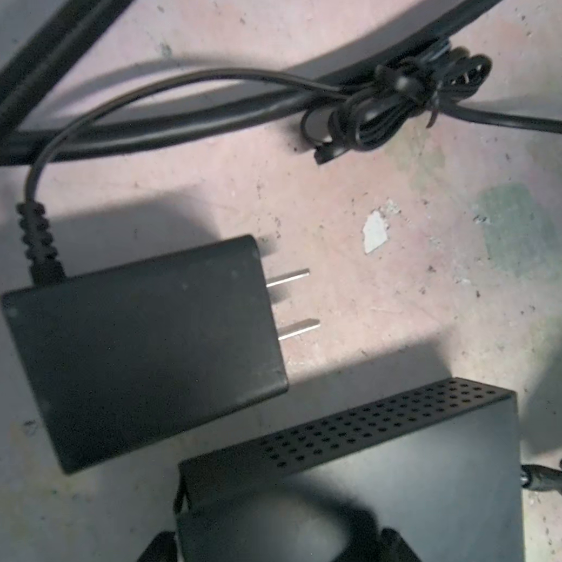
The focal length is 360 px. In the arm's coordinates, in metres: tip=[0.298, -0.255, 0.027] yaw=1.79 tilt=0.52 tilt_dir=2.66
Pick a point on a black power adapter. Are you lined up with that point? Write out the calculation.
Black power adapter: pixel (149, 347)
Going straight down, the gripper lands at: (270, 544)
Error right in the picture ≈ -0.029 m
Error up in the picture ≈ 0.049 m
Picture right, in the arm's axes = (cos(yaw), sin(yaw)) = (cos(1.79), sin(1.79)) = (-0.217, 0.976)
Picture up, in the arm's axes = (-sin(yaw), cos(yaw)) = (-0.976, -0.217)
Move = error right × picture right + error up × picture up = -0.029 × (-0.217, 0.976) + 0.049 × (-0.976, -0.217) = (-0.042, -0.039) m
Target = tip + move = (0.298, -0.255) + (-0.042, -0.039) = (0.256, -0.294) m
Length of the move = √((-0.042)² + (-0.039)²) = 0.057 m
Lined up (within 0.02 m)? 0.057 ≥ 0.02, so no
